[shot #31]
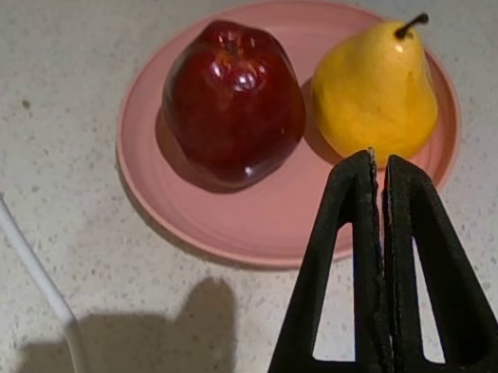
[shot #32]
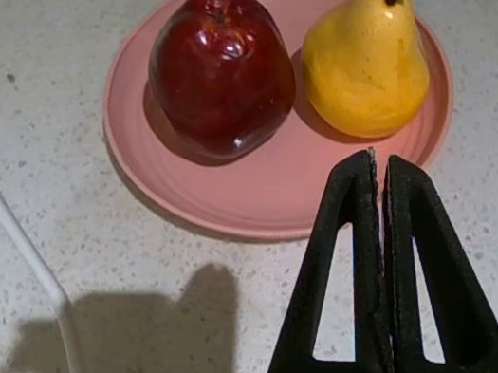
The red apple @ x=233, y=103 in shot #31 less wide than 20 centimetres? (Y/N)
Y
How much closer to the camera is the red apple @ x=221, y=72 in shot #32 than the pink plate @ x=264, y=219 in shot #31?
6 centimetres
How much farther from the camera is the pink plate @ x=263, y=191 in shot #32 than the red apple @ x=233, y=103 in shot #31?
5 centimetres
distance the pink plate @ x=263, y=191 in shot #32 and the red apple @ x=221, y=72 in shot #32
8 centimetres
